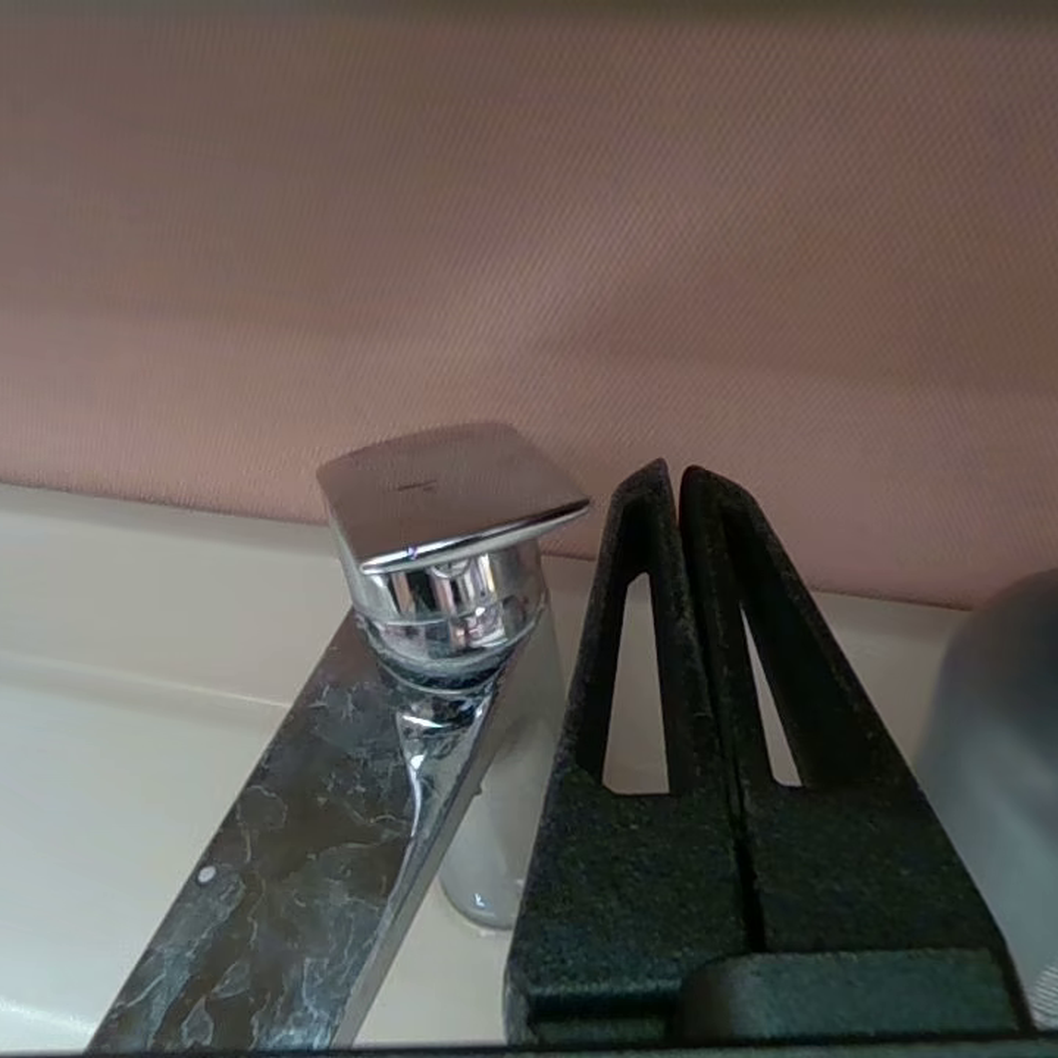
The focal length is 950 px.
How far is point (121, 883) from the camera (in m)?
0.281
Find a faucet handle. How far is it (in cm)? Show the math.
Pixel: (444, 497)
Endpoints: (435, 428), (500, 658)
Span in pixels = sqrt((500 - 435)^2 + (658 - 428)^2) = 239 px
Actual span: about 5.1 cm
Distance = focal length * actual span / span in pixels = 950 * 5.1 / 239 = 20.3 cm
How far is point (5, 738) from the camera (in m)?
0.326
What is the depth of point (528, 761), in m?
0.218
